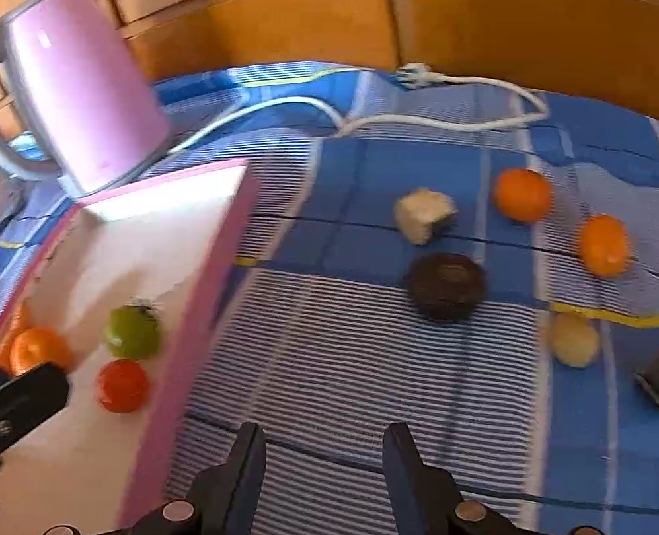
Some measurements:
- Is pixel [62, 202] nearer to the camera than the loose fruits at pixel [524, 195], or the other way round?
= loose fruits at pixel [524, 195]
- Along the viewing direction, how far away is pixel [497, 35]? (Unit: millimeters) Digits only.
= 377
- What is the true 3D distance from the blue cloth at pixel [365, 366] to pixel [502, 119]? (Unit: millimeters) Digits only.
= 278
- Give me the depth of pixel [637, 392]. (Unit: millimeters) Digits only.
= 153
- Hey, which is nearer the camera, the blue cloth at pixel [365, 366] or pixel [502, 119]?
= blue cloth at pixel [365, 366]
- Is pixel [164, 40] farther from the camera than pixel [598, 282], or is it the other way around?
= pixel [164, 40]
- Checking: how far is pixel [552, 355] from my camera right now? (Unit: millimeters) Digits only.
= 180
